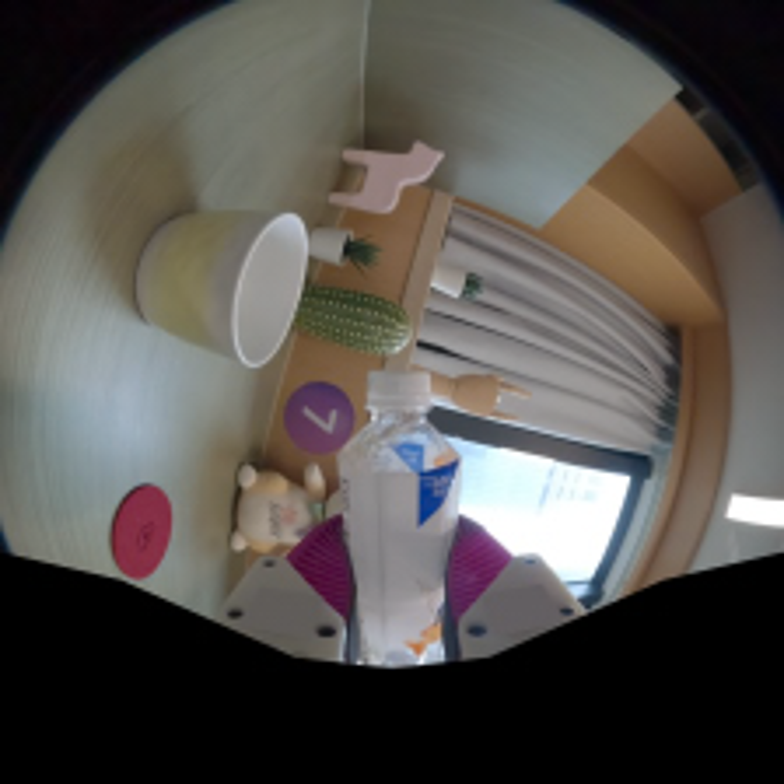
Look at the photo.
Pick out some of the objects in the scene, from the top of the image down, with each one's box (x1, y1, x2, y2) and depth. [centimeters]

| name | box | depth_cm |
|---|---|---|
| pink dog figurine | [329, 140, 444, 214] | 37.9 |
| gray curtain | [413, 206, 679, 452] | 85.1 |
| white paper cup | [136, 210, 308, 368] | 11.3 |
| small potted plant | [308, 228, 382, 270] | 39.4 |
| small potted plant | [430, 259, 483, 301] | 52.9 |
| green cactus | [294, 284, 413, 357] | 40.8 |
| wooden hand model | [413, 368, 532, 420] | 60.3 |
| purple round disc | [284, 382, 354, 455] | 48.2 |
| beige plush toy | [231, 466, 326, 553] | 37.0 |

